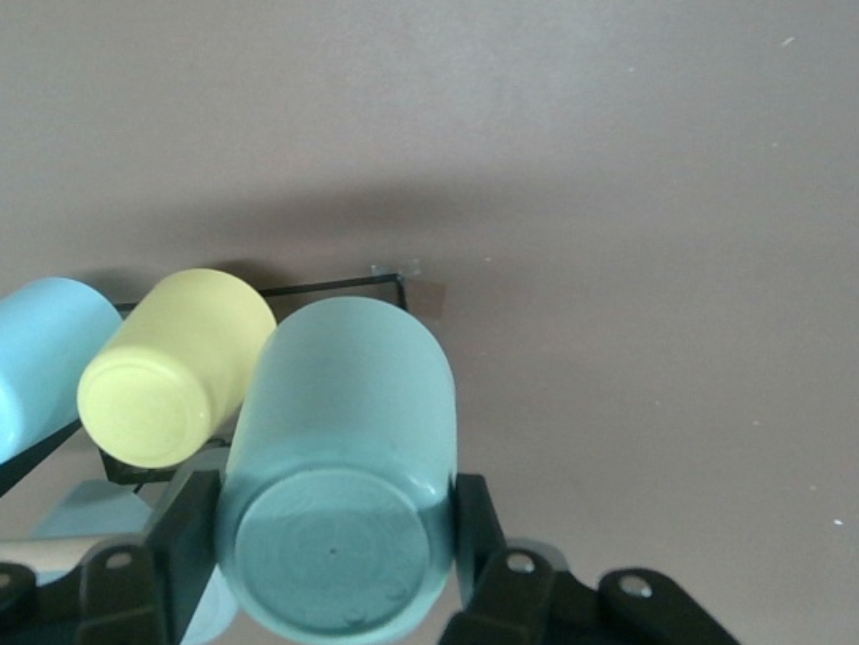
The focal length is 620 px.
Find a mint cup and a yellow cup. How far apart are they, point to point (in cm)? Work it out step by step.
Mint cup: pixel (340, 453), depth ≈ 13.5 cm
Yellow cup: pixel (180, 391), depth ≈ 25.6 cm
Difference across the image ≈ 7.5 cm
Depth difference = 25.6 − 13.5 = 12.1 cm
Distance = √(difference across the image² + depth difference²) = √(7.5² + 12.1²) = 14.2 cm
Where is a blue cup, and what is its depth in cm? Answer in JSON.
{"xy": [7, 393], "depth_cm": 25.8}
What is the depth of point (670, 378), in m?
0.406
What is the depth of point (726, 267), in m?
0.385
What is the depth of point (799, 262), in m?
0.382
